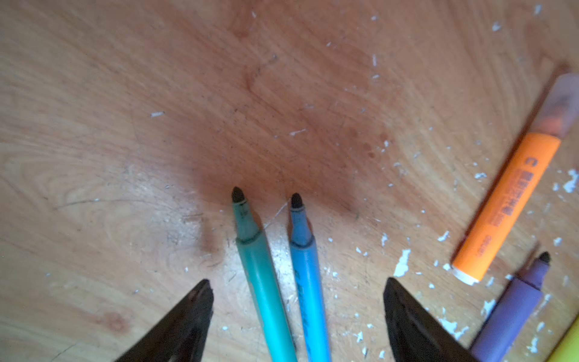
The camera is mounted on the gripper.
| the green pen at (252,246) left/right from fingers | left: 20 mm |
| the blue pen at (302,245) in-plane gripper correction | right: 5 mm, up: 7 mm |
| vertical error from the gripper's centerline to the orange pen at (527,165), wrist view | up: 37 mm |
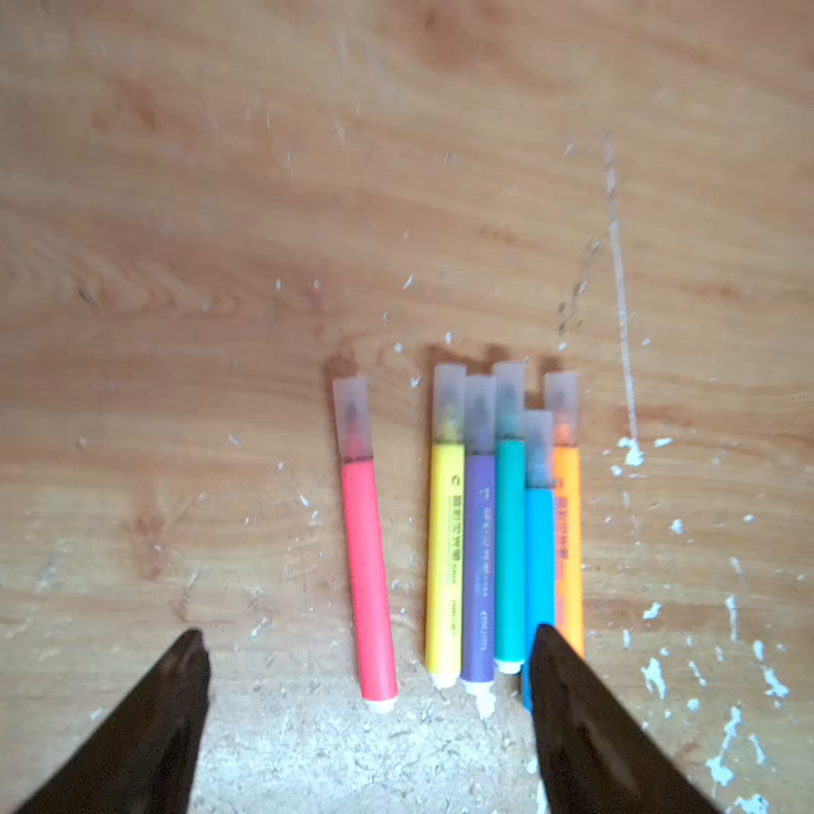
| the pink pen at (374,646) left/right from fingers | right: 8 mm |
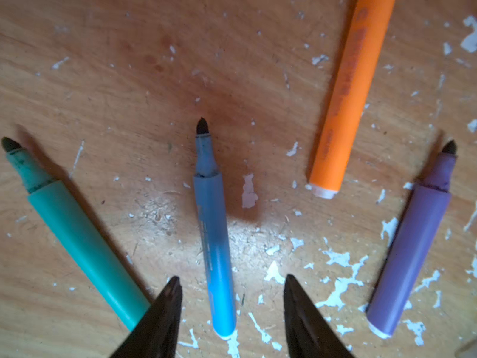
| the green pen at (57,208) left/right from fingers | left: 83 mm |
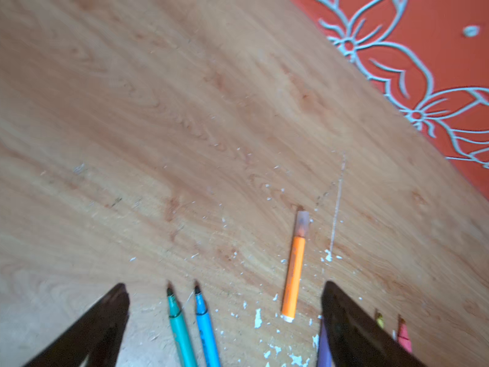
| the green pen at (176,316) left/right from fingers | left: 45 mm |
